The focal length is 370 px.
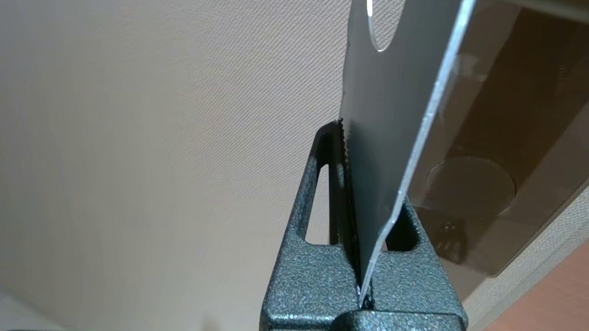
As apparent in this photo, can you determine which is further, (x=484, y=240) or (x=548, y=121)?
(x=484, y=240)

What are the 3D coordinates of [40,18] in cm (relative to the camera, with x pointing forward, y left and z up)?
(24.1, 16.3, 9.4)

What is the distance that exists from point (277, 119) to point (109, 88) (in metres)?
0.13

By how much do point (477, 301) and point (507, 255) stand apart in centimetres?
5.9

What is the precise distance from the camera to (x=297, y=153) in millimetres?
224

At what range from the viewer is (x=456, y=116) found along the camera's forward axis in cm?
15.1

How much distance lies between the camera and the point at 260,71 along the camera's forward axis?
0.643 feet

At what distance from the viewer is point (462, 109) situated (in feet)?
0.49

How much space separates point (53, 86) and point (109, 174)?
0.286 feet

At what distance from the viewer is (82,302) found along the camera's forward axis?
2.264 ft

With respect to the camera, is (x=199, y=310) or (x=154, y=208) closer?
(x=154, y=208)

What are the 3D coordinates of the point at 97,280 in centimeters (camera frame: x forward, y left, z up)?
(56.4, 28.9, -16.9)

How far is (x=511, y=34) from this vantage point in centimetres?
12.4

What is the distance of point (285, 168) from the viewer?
0.24 metres

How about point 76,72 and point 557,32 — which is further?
point 76,72

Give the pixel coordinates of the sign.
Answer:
[394, 119]

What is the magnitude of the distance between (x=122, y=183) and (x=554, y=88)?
12.84 inches

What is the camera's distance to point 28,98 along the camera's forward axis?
0.31 metres

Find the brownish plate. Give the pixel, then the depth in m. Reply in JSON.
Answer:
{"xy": [515, 147], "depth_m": 0.148}
